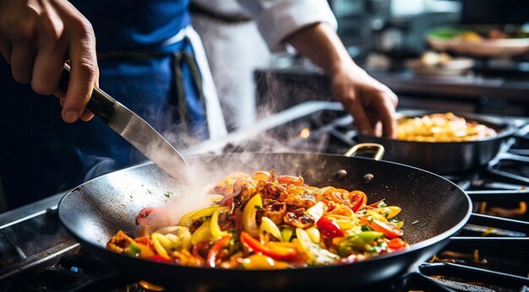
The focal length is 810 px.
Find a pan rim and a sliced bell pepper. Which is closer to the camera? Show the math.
Pan rim: at (209, 270), depth ≈ 65.3 cm
Sliced bell pepper: at (269, 248), depth ≈ 74.8 cm
Compare the depths: 65.3 < 74.8
Answer: pan rim
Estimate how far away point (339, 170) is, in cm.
96.9
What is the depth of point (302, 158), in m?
0.983
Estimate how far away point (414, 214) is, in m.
0.872
